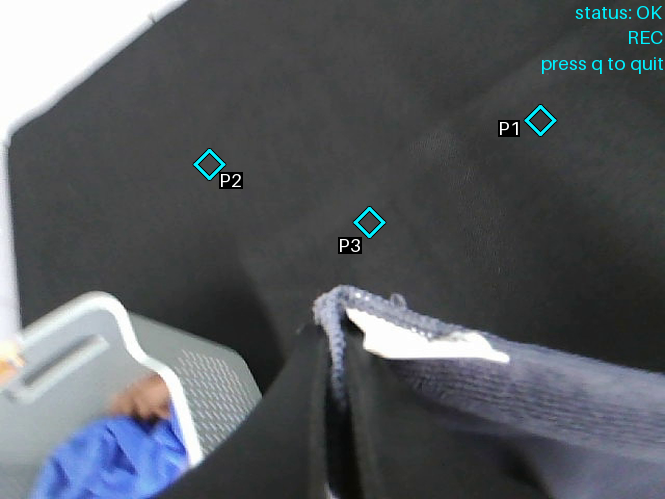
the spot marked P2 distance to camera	66.8 cm
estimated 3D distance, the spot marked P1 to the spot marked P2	39.9 cm
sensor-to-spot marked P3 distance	54.5 cm
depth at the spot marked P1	50.7 cm
